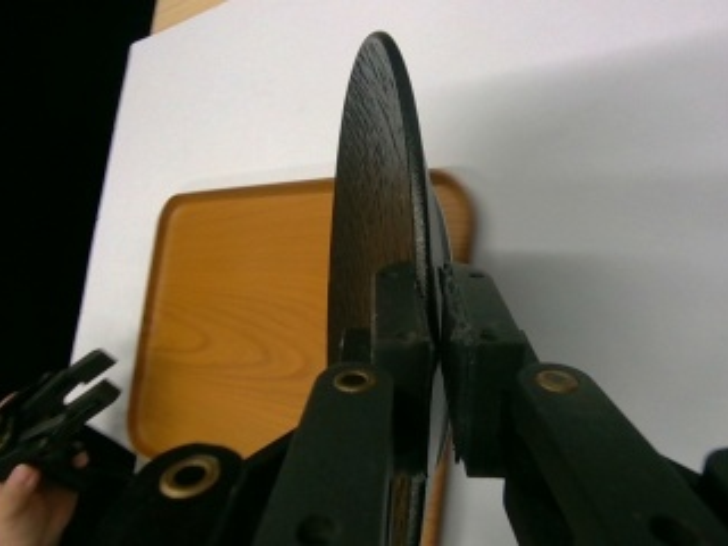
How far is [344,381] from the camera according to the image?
0.07 metres

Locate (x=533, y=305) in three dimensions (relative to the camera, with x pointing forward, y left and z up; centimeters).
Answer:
(27.6, -9.6, -1.9)

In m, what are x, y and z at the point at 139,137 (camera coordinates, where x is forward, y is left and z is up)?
(0.626, 0.278, 0.169)

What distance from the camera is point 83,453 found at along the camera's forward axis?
1.696 ft

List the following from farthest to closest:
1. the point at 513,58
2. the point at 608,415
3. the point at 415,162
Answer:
1. the point at 513,58
2. the point at 415,162
3. the point at 608,415

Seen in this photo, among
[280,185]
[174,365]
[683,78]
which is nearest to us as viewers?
[683,78]

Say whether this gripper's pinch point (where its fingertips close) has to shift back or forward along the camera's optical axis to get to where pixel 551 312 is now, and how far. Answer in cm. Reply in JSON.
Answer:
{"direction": "forward", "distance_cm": 15.7}

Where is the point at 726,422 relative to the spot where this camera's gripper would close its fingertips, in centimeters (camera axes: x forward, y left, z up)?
(10.0, -14.8, -6.0)

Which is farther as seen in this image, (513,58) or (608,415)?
(513,58)

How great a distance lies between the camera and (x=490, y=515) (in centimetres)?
27.6

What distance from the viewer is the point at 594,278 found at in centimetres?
25.7

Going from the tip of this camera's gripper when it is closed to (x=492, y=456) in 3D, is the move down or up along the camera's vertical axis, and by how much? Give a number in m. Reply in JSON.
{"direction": "down", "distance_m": 0.023}

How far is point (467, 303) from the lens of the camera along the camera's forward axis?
0.09 m

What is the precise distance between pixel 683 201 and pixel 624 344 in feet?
0.25

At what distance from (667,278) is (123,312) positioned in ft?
1.83

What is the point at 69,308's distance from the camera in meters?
0.81

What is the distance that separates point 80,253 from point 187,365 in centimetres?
44.6

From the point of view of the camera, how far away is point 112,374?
58.6 centimetres

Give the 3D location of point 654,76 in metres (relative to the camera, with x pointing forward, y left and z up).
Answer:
(0.251, -0.152, 0.103)

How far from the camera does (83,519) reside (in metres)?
0.53

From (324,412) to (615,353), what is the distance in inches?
8.86

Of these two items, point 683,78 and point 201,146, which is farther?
point 201,146

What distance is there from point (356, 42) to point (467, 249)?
0.689 ft

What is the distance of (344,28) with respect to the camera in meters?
0.41

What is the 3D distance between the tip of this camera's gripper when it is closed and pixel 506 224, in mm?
198

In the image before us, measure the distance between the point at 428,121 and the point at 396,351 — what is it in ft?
0.96
